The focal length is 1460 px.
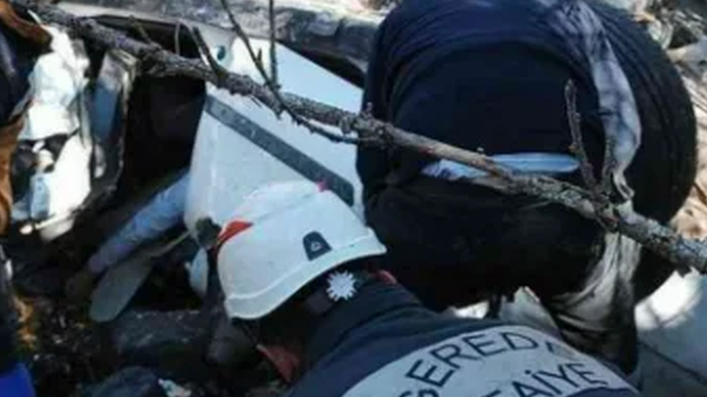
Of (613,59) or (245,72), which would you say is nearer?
(613,59)

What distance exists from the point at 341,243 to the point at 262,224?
14cm

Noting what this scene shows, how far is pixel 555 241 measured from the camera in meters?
2.87

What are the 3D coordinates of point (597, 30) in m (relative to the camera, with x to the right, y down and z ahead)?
(0.49, -0.34, 2.99)

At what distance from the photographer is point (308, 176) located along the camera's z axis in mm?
3674

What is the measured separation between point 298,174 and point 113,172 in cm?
77

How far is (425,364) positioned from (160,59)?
0.51 metres

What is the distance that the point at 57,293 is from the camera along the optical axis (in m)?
4.36

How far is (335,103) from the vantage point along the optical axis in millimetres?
3665

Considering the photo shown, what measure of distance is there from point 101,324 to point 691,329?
1651 mm

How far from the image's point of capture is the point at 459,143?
2.79 m

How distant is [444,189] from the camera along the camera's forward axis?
285cm

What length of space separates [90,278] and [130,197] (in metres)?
0.29

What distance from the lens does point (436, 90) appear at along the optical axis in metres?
2.81

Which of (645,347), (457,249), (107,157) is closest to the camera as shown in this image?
(457,249)

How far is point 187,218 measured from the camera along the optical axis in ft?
12.9

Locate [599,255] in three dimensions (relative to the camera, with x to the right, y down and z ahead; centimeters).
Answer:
(49, 11, 297)

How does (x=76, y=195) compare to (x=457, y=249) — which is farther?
(x=76, y=195)

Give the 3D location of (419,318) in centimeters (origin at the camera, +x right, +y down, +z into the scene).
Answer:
(9, 16, 200)

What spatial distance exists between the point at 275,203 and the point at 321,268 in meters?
0.19

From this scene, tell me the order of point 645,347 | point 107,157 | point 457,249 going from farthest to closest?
point 107,157
point 645,347
point 457,249

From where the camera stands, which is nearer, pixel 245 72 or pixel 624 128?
pixel 624 128

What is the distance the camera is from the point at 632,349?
323cm
